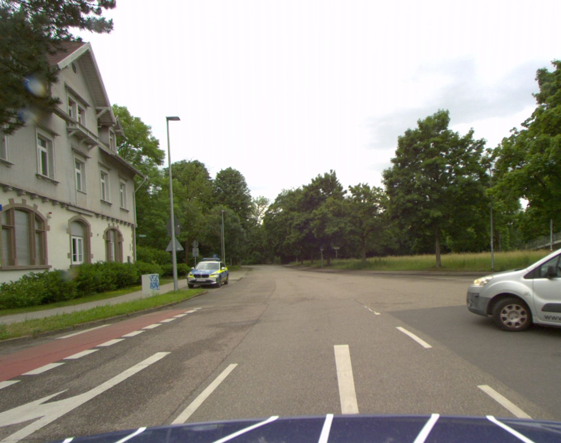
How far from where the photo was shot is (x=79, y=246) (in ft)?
67.0

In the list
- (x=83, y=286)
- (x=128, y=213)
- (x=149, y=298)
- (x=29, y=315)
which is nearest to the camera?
(x=29, y=315)

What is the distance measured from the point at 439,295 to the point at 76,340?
10.8 metres

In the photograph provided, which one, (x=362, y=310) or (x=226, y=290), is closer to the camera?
(x=362, y=310)

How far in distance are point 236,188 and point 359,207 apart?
42.2 metres

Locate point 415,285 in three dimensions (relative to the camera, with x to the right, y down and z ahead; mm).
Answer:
(6933, 3191, 14748)

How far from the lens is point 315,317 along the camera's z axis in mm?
8158

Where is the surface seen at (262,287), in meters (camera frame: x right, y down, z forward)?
(-0.91, 3.95, 18.61)

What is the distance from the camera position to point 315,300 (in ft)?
36.5

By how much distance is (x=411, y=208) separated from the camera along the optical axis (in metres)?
21.3

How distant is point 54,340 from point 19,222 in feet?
32.0

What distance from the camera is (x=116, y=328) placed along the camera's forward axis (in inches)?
351

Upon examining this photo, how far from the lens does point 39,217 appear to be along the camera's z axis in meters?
16.6

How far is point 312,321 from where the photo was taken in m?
7.82

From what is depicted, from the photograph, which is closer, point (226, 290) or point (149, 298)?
point (149, 298)

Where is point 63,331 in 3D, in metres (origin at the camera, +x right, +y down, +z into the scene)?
(-5.31, 2.80, 8.56)

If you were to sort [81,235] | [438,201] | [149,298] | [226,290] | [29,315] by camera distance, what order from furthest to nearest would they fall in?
[438,201]
[81,235]
[226,290]
[149,298]
[29,315]

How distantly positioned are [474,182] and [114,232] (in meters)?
25.1

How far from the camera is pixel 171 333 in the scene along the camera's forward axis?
7.63 metres

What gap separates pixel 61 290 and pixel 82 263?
751 centimetres

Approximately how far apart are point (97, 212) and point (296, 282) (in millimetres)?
13125

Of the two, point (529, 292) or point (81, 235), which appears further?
point (81, 235)

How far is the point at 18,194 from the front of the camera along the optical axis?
15256 mm
